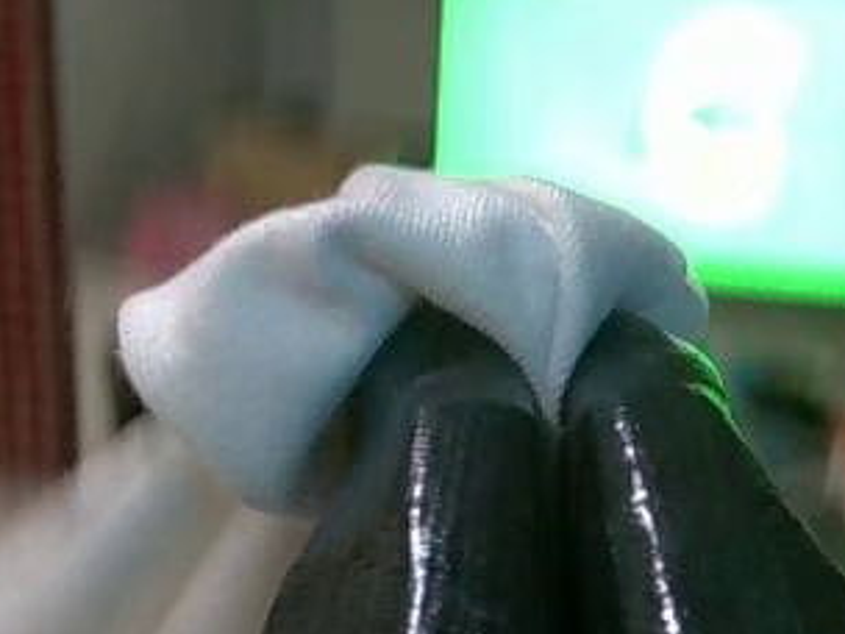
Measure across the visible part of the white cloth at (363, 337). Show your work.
Physical span ≈ 4.3 cm
Edges: (177, 428), (622, 211)
Span in the image = sqrt((622 - 177)^2 + (428 - 211)^2) = 495 px
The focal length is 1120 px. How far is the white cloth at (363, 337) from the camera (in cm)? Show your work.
Depth = focal length * physical span / span in the image = 1120 * 4.3 / 495 = 9.7 cm
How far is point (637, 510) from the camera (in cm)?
6.6
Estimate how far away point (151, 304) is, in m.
0.101
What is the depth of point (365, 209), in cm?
9.3
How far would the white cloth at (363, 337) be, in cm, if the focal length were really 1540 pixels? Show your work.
Depth = focal length * physical span / span in the image = 1540 * 4.3 / 495 = 13.4 cm
